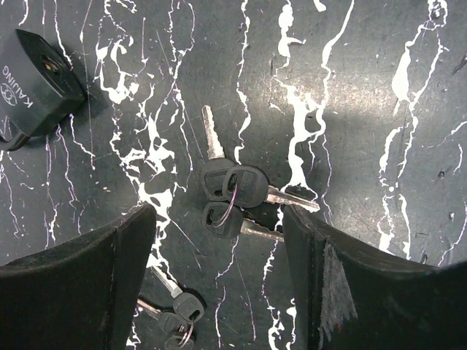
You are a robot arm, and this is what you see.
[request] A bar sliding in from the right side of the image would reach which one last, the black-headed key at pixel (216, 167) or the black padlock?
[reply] the black padlock
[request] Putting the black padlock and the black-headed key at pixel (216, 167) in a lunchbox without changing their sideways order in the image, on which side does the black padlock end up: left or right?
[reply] left
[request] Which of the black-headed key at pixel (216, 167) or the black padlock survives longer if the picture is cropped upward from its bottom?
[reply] the black padlock
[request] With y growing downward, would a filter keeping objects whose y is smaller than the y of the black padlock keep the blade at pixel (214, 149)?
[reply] no
